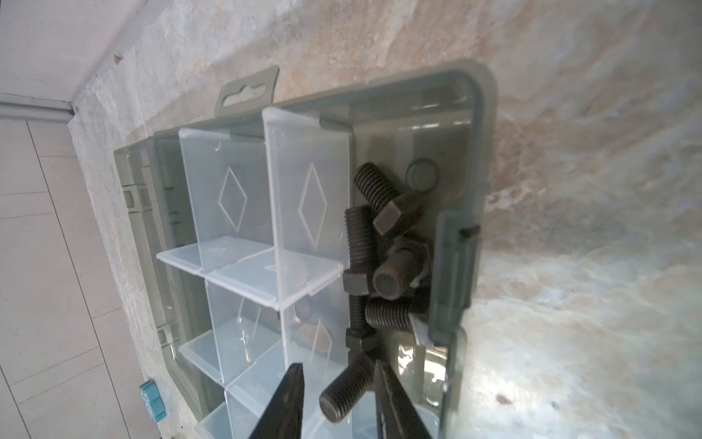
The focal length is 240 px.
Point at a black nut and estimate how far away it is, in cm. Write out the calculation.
Position in the image: (400, 212)
Edge pixels: (378, 232), (421, 196)
Apparent size = √((421 - 378)² + (232 - 196)²) = 56 px
True size ≈ 2.5 cm
Distance from the camera = focal length × true size / apparent size = 240 × 2.5 / 56 = 10.7 cm
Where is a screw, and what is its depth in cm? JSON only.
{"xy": [340, 397], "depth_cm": 12.0}
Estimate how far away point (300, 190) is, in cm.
10.3
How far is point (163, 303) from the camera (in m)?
0.364
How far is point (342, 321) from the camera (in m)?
0.149
